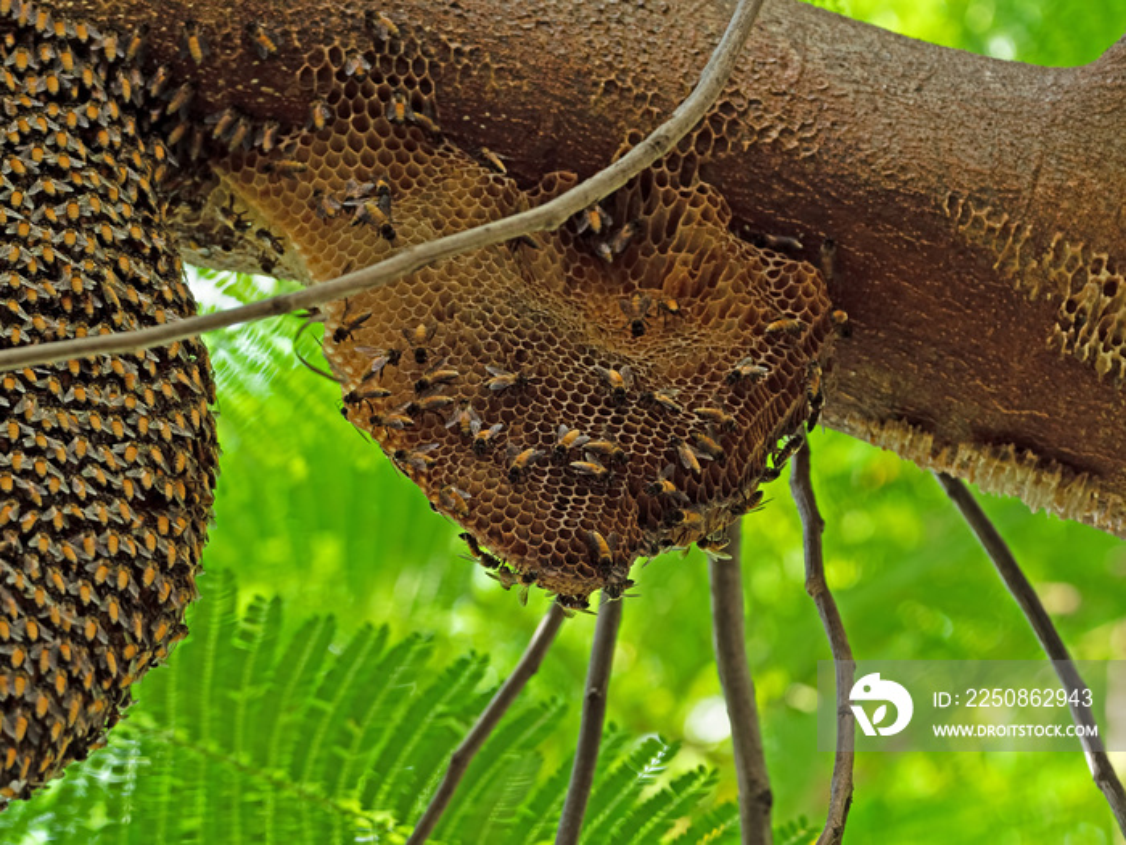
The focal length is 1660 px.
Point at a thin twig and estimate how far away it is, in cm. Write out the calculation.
Position in the image: (835, 647)
Edge pixels: (806, 441), (842, 837)
Apparent size = √((842 − 806)² + (837 − 441)²) = 398 px
Actual size ≈ 16.5 cm
Distance from the camera = focal length × actual size ÷ apparent size = 1660 × 16.5 ÷ 398 = 68.8 cm
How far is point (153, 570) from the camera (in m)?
0.57
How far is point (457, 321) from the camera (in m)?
0.64
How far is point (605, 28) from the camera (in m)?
0.68
